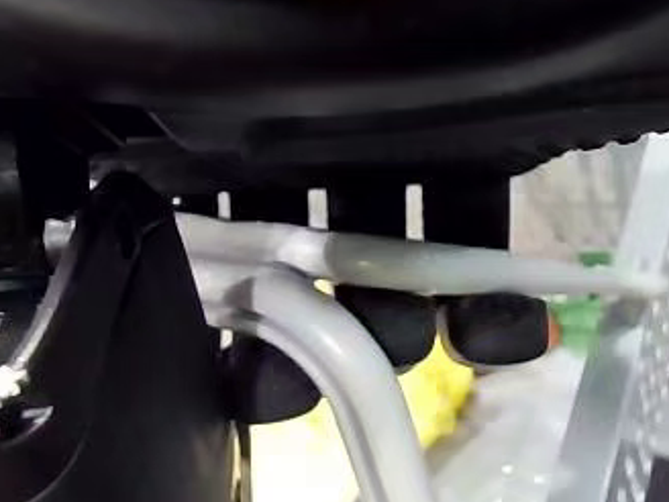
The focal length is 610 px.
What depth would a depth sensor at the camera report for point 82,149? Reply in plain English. Somewhere near 2.7 inches.
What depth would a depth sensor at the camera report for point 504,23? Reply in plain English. Somewhere near 2.2 inches.
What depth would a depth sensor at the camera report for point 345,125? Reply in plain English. Somewhere near 2.6 inches.
